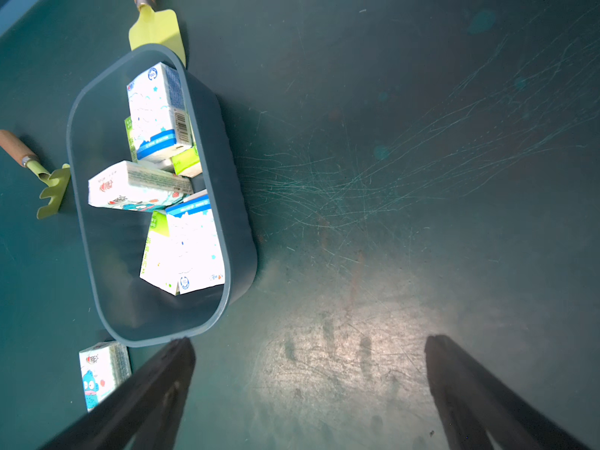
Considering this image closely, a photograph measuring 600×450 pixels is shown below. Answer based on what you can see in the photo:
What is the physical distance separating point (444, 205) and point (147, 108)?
28.1 centimetres

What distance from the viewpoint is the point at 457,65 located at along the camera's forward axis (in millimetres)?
198

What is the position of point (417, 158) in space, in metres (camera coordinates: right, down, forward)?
(0.100, -0.053, 0.210)

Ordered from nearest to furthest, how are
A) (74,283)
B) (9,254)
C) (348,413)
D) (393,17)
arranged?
(393,17) → (348,413) → (74,283) → (9,254)

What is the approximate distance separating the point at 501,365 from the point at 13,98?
0.720 m

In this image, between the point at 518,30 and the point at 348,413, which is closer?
the point at 518,30

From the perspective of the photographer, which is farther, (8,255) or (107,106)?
(8,255)

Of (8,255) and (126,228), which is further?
(8,255)

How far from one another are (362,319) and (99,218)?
0.287 meters

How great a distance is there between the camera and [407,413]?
0.219 metres

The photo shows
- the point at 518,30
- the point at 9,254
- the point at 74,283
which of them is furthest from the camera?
the point at 9,254

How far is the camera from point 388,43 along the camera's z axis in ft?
0.706

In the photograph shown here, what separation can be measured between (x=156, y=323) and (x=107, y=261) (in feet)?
0.264

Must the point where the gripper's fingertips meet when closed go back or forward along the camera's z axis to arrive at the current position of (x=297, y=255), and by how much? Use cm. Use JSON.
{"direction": "forward", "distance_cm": 15.2}

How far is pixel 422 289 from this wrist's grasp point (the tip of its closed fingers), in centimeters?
15.3

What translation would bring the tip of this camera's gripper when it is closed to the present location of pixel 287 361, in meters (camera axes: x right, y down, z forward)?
(-0.014, 0.079, 0.158)

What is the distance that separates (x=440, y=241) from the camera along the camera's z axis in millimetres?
206

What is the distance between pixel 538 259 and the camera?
0.185 meters

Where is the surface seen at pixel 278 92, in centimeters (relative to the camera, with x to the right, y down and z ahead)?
(-2.2, -12.7, 25.2)

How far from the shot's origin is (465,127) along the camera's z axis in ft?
0.648

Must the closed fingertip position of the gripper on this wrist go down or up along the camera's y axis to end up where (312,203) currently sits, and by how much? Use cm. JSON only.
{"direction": "up", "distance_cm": 6.7}

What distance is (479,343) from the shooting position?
0.199m

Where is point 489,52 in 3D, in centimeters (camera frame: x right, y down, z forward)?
(15.0, -12.7, 19.0)

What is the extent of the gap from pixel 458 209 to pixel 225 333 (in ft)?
0.834

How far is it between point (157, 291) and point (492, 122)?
0.363 m

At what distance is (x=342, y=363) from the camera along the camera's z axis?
9.32 inches

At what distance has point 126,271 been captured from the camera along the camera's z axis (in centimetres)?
28.2
